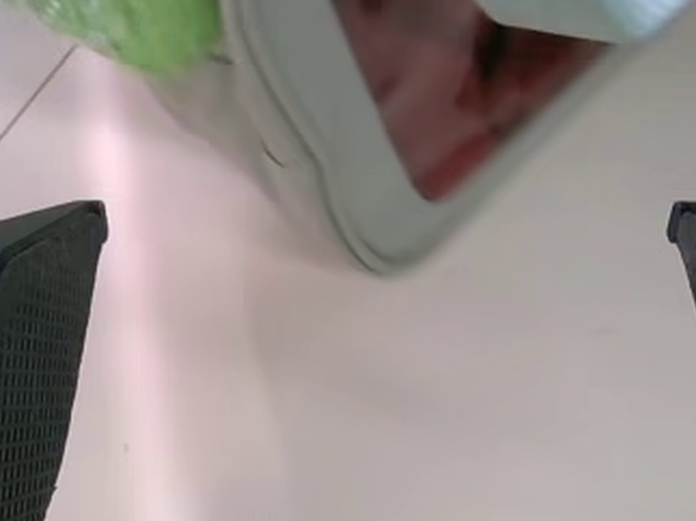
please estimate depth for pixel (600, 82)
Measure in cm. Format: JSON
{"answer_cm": 29.7}
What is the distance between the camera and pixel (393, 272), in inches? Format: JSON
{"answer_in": 11.1}
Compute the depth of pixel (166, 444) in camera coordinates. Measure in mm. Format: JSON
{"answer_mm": 271}
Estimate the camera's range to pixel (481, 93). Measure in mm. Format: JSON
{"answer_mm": 259}
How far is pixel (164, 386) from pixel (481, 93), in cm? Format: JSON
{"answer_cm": 13.8}
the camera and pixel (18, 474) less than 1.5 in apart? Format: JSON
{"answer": false}
